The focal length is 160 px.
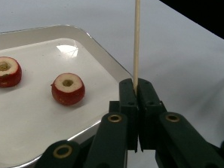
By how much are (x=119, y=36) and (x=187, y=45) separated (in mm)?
143

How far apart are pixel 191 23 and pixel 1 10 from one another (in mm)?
408

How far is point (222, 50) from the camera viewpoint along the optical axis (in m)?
0.34

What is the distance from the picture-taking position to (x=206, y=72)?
26.7cm

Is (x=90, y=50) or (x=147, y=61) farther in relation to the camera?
(x=147, y=61)

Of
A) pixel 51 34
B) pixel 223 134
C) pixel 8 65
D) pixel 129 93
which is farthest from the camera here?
pixel 51 34

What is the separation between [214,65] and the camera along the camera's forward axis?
28.9cm

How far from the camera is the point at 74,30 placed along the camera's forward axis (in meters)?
0.23

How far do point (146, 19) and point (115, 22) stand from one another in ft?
0.29

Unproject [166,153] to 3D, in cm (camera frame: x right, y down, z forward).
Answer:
(2.2, 2.8, 6.6)

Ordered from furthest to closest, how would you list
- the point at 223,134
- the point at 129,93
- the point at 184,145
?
the point at 223,134
the point at 129,93
the point at 184,145

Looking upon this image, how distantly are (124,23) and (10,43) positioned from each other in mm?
204

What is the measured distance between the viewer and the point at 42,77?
6.95 inches

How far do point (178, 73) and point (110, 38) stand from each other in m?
0.12

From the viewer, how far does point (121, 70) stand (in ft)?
0.64

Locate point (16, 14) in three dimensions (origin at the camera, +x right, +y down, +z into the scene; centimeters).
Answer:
(-14.5, -10.5, 24.9)

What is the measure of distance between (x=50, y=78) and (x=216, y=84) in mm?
242

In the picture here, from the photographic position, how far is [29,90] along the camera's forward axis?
161 millimetres

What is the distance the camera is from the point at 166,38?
0.32m

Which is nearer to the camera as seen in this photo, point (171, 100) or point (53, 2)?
point (171, 100)

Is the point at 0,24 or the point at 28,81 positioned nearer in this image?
the point at 28,81

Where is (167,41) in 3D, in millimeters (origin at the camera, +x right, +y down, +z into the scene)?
(107, -83, 311)

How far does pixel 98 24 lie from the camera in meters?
0.29
